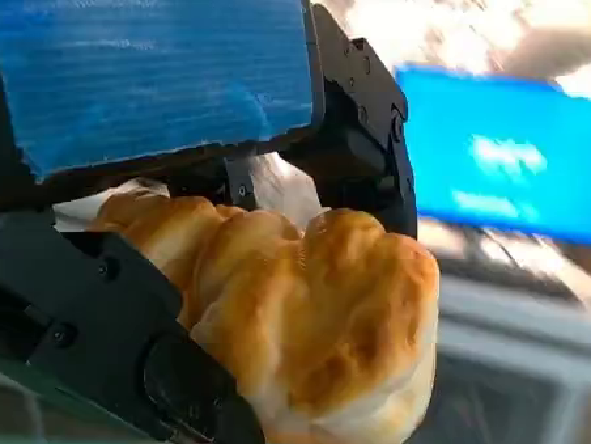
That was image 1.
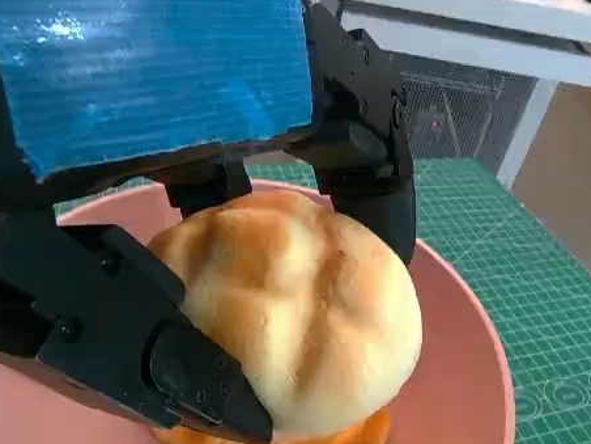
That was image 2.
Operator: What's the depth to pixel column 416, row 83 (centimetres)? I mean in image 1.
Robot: 117.8 cm
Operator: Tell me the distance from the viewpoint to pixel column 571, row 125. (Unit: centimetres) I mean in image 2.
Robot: 236.4 cm
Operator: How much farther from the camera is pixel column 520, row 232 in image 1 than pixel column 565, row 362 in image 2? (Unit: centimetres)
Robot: 86.6 cm
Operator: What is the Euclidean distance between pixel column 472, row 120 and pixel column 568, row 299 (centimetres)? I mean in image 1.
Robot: 45.0 cm
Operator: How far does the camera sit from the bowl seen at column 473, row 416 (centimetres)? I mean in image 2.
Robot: 18.3 cm
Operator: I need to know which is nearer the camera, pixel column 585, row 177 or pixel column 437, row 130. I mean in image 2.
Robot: Pixel column 437, row 130
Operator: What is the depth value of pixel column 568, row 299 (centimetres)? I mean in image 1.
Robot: 110.3 cm
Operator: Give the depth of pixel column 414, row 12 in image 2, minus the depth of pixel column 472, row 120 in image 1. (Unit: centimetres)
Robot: -19.4 cm
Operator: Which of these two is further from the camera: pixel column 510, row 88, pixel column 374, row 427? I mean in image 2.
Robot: Pixel column 510, row 88
